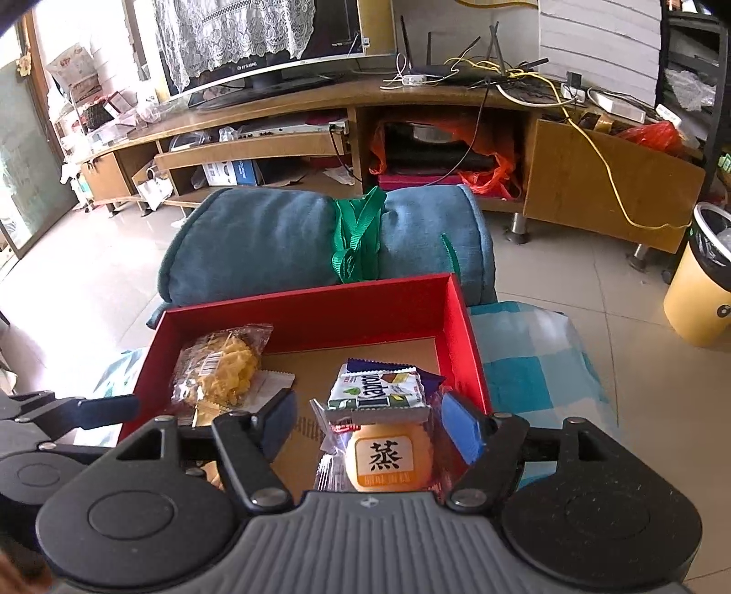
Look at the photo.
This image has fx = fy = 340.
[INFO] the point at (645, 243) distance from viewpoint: 578mm
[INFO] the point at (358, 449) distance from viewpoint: 190mm
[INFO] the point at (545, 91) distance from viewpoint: 569mm
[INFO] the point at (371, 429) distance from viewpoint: 194mm
